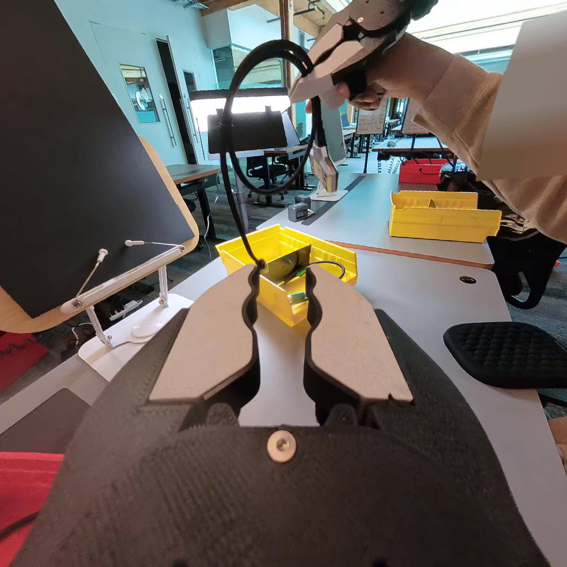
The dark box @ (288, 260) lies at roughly 602 millimeters from the camera.
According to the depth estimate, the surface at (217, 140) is 500 millimeters from the camera.
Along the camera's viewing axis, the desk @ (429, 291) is 566 millimeters out.
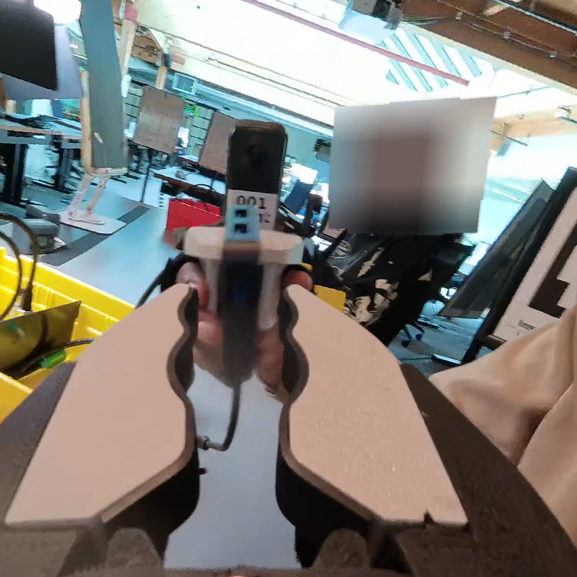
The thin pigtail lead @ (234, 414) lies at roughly 374 millimeters from the camera.
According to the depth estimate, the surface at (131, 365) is 88 millimeters from the camera.
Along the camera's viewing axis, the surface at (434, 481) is 70 millimeters out.
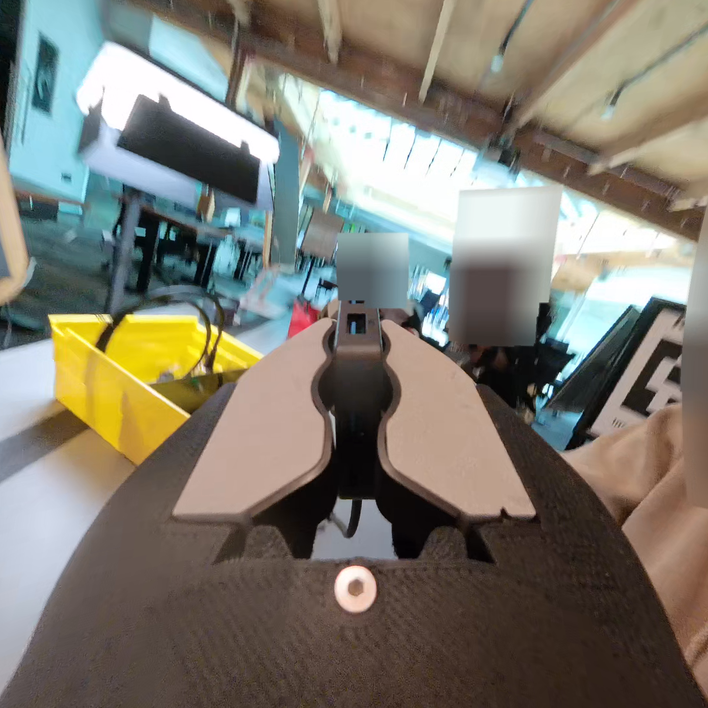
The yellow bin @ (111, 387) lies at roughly 388 millimeters from the camera.
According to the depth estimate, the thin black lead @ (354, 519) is 371 millimeters from the camera.
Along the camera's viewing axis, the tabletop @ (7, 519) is 295 millimeters out.
